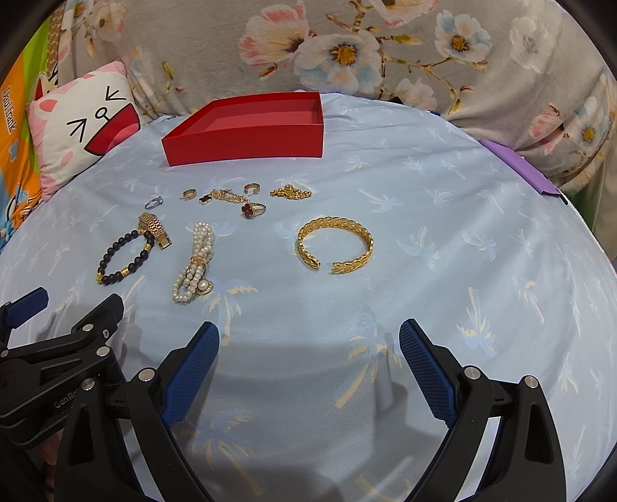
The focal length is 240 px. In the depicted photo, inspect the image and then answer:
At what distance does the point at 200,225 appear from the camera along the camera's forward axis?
0.178 meters

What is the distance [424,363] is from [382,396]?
0.141 ft

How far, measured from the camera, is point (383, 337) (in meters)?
0.135

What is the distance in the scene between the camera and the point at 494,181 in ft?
1.018

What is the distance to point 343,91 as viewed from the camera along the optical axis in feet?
1.699

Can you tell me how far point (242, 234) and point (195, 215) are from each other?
0.213 feet

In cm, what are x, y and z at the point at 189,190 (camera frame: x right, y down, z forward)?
(-14.1, -8.0, 24.7)

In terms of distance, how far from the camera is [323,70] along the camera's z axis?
468 millimetres

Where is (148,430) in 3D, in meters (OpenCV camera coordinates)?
(-0.044, 0.046, 0.041)

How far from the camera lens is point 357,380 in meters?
0.117

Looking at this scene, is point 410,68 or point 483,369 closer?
point 483,369

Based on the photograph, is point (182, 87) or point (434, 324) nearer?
point (434, 324)

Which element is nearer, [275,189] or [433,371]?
[433,371]

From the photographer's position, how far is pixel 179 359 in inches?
3.01

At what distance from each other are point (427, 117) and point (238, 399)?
0.617 metres

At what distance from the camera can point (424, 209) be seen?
230mm

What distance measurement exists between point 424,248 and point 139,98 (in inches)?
33.76

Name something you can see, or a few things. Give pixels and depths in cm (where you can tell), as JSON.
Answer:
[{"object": "clover ring", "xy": [253, 209]}, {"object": "short gold chain", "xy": [290, 192]}, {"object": "open gold cuff", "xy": [334, 244], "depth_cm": 19.0}]
